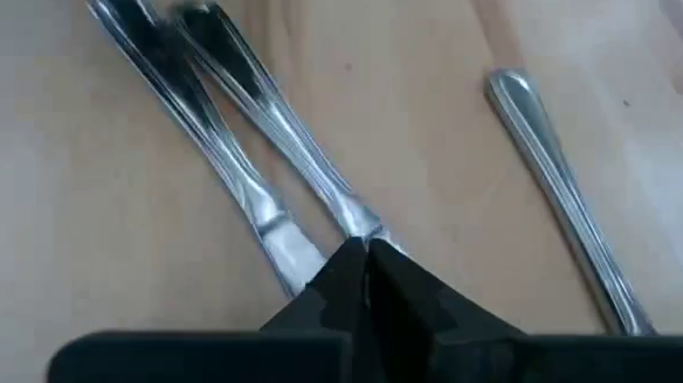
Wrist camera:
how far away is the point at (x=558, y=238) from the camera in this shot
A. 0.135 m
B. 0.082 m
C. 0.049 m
A
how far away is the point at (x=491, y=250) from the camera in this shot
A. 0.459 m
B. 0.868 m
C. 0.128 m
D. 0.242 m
C
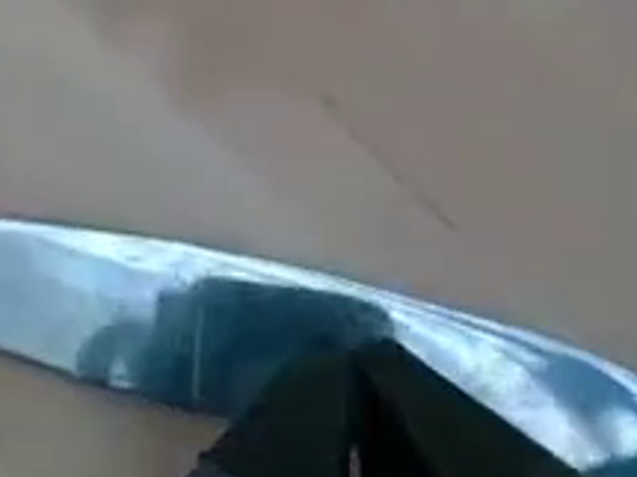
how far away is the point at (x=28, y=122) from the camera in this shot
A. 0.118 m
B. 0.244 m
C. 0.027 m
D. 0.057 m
A
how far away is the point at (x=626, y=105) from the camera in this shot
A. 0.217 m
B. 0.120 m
B
